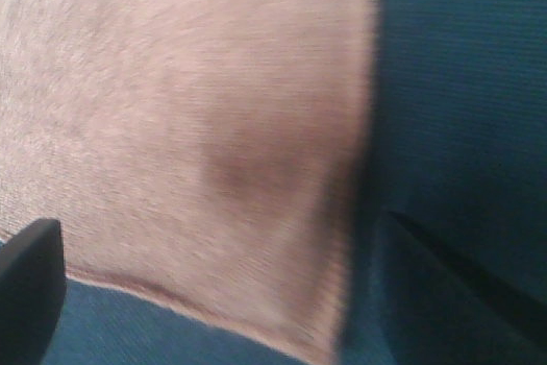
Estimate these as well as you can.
**How far ahead along the tool axis is the towel at (140,63) from the TCP? (Unit: cm)**
6.0

**Please report the left/right offset of the towel at (140,63) from the gripper. (Unit: cm) Positive means right.**
-2.2

